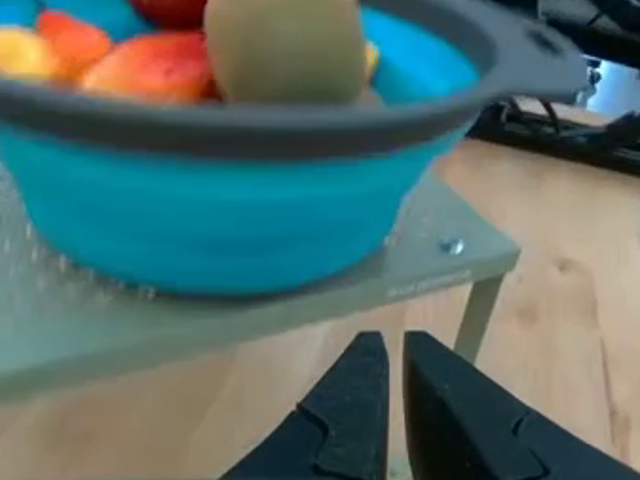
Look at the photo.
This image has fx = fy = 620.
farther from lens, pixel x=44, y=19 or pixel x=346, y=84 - Pixel x=44, y=19.
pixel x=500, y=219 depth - 56.6 centimeters.
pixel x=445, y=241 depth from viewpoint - 24.8 centimeters.
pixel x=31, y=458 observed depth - 31.6 centimeters.
